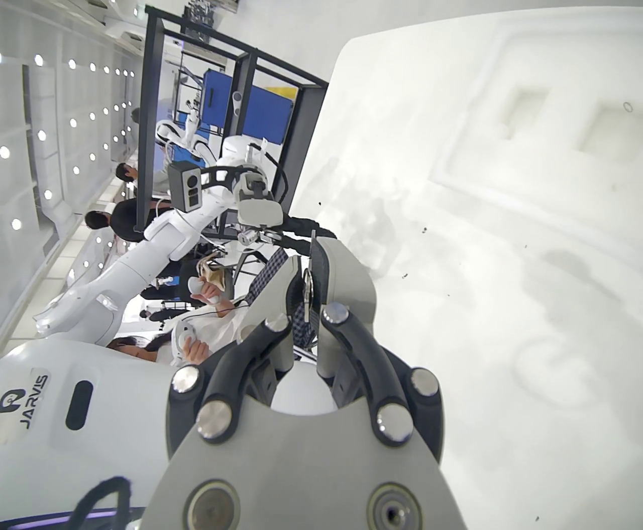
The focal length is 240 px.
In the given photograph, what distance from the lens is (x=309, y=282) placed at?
0.11 m

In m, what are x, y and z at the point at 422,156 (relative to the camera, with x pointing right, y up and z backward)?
(0.181, 0.167, -0.390)

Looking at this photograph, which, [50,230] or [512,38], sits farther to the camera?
[50,230]

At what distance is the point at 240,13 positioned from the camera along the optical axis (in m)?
4.00

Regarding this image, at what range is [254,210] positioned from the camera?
316 millimetres

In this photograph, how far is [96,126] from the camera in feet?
15.57

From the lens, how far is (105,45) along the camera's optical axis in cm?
434.4

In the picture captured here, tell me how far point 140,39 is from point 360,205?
278.17 inches

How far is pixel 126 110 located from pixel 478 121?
7.12 m

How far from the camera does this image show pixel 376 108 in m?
0.48

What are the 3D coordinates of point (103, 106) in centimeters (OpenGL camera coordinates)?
(-440.3, 318.2, -471.9)

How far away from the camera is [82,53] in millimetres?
3924

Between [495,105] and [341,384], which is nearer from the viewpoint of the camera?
[341,384]

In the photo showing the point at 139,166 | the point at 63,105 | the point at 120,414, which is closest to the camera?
the point at 120,414

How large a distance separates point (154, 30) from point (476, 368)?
3.742 ft

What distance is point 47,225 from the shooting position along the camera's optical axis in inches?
163.42

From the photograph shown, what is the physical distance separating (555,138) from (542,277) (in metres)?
0.15

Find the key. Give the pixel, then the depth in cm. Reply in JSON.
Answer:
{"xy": [306, 293], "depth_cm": 11.2}
